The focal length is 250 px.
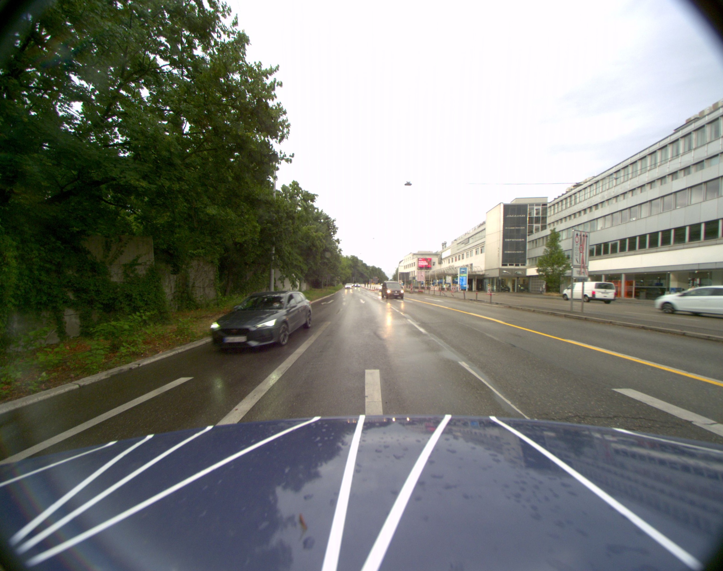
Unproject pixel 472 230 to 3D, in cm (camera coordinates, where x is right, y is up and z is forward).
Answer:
(3163, 1662, 7356)

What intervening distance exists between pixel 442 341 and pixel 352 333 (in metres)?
3.04

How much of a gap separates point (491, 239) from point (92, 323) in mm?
64754

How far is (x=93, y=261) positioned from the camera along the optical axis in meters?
7.74

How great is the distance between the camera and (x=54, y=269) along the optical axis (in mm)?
6753

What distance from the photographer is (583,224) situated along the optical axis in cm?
3792

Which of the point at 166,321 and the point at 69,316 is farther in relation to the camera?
the point at 166,321

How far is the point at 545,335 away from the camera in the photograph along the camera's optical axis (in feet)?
25.1

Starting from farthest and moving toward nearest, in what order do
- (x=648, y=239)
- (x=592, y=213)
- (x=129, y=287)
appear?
(x=592, y=213)
(x=648, y=239)
(x=129, y=287)

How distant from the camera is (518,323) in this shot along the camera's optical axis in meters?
10.1

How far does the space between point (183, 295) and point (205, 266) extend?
1848mm

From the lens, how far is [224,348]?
19.2ft

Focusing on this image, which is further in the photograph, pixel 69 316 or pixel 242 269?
pixel 242 269

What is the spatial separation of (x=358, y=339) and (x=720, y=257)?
107 ft

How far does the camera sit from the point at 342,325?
10.4 m

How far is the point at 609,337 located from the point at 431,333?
16.4ft

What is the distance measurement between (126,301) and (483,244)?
6881 centimetres

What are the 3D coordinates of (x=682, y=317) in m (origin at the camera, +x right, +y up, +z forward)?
(15.46, -1.40, 12.29)

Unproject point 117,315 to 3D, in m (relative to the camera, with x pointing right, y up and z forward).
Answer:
(-7.61, -0.83, 7.87)

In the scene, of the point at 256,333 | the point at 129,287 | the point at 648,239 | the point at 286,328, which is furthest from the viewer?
the point at 648,239

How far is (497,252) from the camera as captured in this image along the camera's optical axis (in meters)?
55.2

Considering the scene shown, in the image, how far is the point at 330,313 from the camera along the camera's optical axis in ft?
47.7

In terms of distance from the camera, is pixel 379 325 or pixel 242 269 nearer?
pixel 379 325
